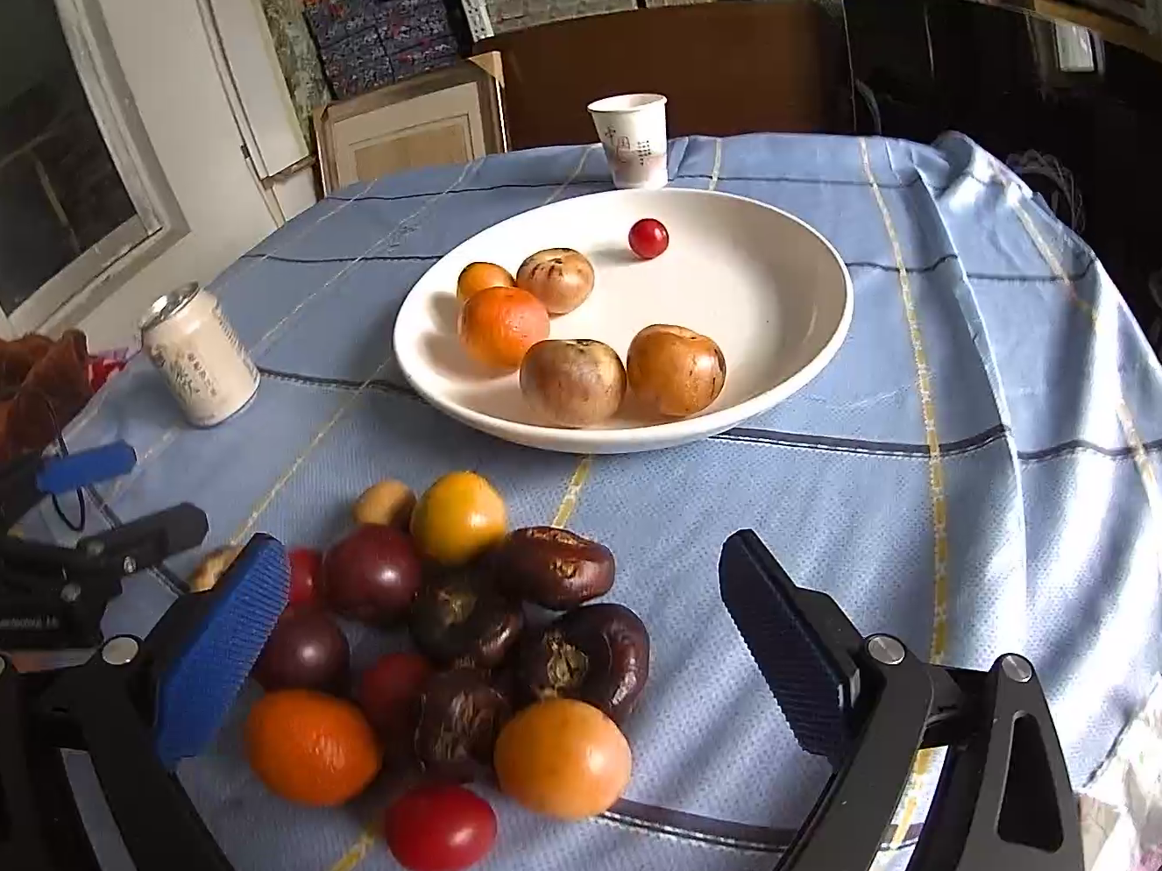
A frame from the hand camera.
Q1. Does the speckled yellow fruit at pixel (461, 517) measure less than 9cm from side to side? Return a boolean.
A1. true

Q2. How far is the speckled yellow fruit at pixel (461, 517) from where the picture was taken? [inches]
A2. 8in or so.

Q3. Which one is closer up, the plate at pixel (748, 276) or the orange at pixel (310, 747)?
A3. Should be the orange.

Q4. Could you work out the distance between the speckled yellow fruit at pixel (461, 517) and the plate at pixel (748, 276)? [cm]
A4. Approximately 23cm.

